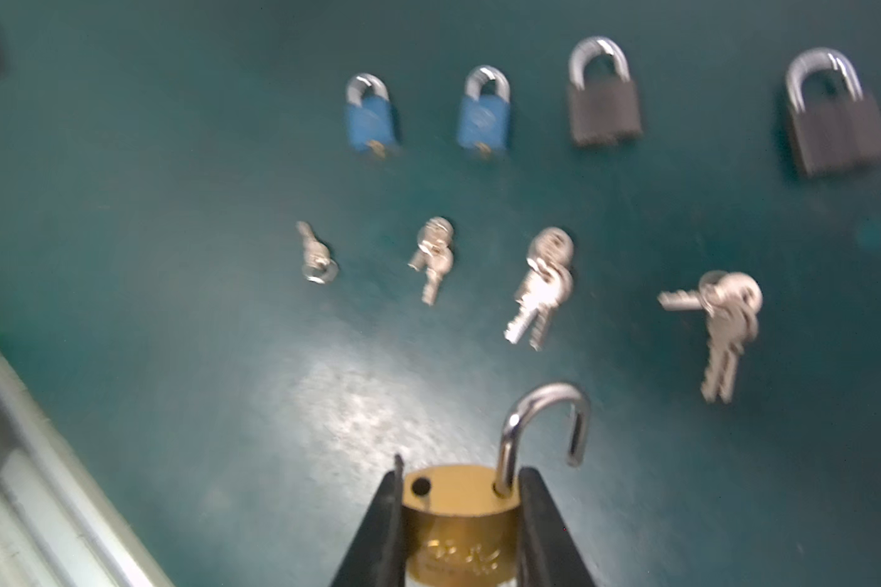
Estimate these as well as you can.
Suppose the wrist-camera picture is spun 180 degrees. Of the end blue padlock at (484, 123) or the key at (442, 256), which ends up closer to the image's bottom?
the end blue padlock

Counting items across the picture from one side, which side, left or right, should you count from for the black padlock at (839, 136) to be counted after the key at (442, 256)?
left

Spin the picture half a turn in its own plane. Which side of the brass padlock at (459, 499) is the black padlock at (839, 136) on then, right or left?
left

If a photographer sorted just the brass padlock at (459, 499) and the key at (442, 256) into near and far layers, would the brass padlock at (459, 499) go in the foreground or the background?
the foreground

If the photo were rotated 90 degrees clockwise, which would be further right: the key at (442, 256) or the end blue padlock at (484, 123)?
the end blue padlock

